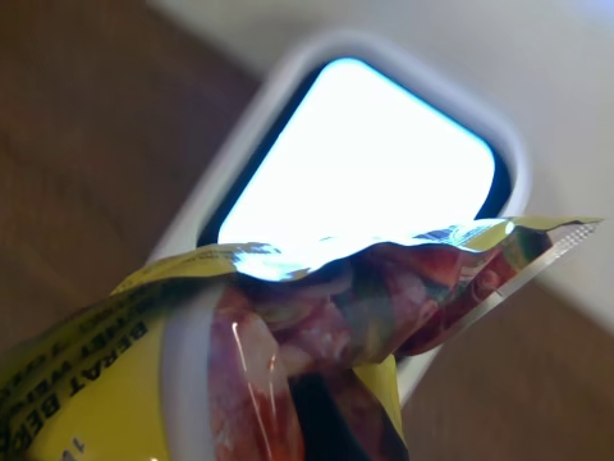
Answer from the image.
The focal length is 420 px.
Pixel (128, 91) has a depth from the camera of 0.199 m.
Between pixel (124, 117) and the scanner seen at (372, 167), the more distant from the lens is pixel (124, 117).
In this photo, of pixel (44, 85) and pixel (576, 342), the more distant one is pixel (576, 342).
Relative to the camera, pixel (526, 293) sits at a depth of 0.223 m.
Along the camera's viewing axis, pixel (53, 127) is 0.183 m out.
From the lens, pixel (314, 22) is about 0.184 m away.
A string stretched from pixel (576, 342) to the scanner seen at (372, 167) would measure 0.169 m.
